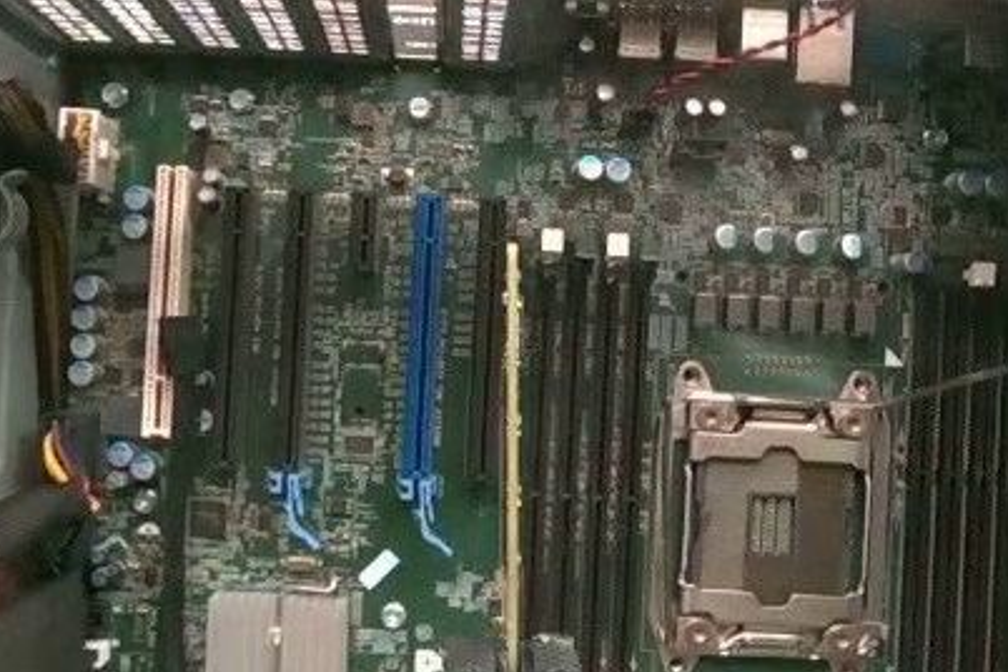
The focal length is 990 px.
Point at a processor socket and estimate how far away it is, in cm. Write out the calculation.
Position in the image: (771, 517)
Edges: (766, 654), (777, 399)
Size in the image = sqrt((777 - 766)**2 + (654 - 399)**2) = 255 px
Real size ~ 8.2 cm
Distance from the camera = focal length * real size / size in the image = 990 * 8.2 / 255 = 31.8 cm
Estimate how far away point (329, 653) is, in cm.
31.2
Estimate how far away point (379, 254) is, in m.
0.322
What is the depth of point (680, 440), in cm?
32.1
